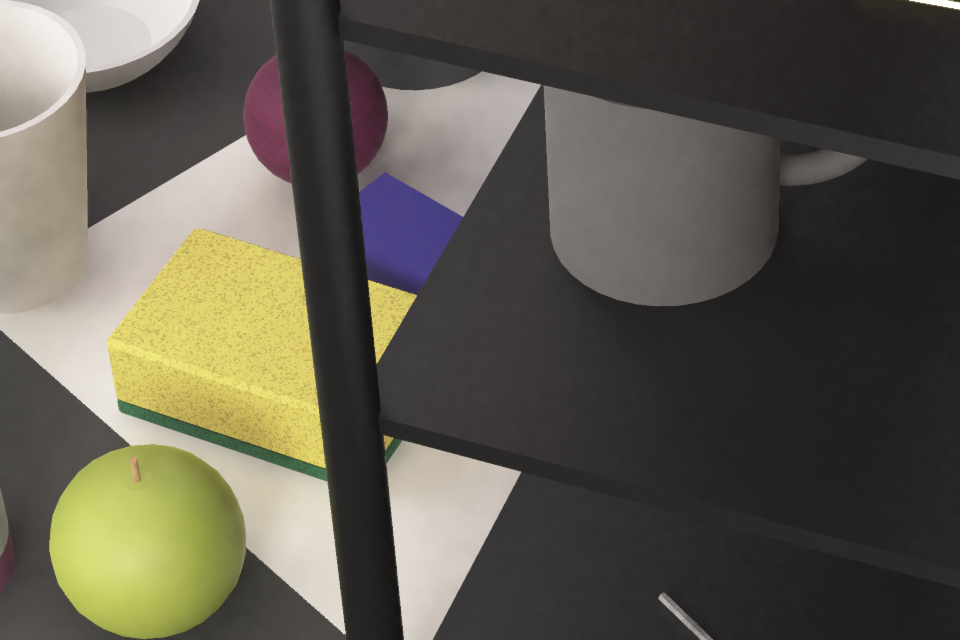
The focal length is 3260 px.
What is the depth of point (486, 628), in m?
1.118
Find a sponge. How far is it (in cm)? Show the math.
Position in the image: (234, 351)
Edges: (206, 440), (270, 250)
Apparent size = √((270 - 206)² + (440 - 250)²) = 200 px
Actual size ≈ 7.5 cm
Distance = focal length × actual size / apparent size = 3260 × 7.5 / 200 = 122.2 cm
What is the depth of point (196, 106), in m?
1.331
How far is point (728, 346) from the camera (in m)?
0.992
